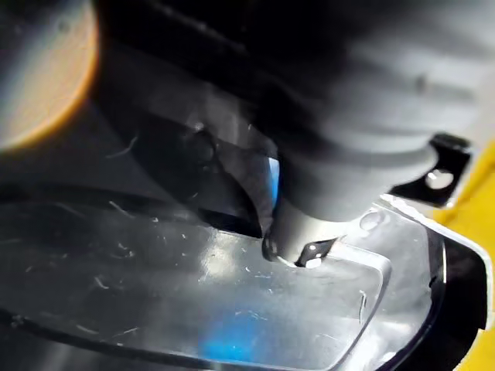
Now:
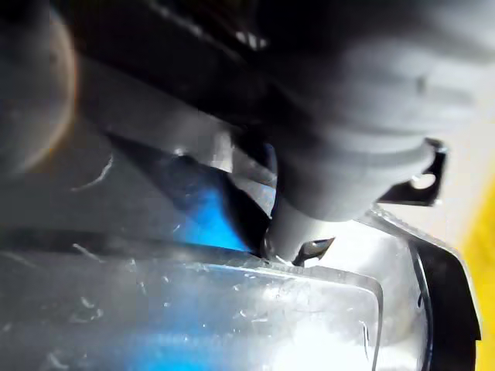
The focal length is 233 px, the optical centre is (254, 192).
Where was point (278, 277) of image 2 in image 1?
hidden
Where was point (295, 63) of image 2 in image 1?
on the gripper
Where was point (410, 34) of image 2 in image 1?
on the gripper
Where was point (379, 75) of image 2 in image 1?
on the gripper
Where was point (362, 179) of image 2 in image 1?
on the gripper
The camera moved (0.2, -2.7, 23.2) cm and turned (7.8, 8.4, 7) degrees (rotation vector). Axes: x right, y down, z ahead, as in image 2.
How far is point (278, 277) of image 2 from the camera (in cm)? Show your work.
Match in image 1: hidden, so can't triangulate
Estimated depth ~ 13.9 cm
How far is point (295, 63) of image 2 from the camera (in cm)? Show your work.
Match in image 1: it moves with the camera, so can't triangulate
Estimated depth ~ 6.8 cm
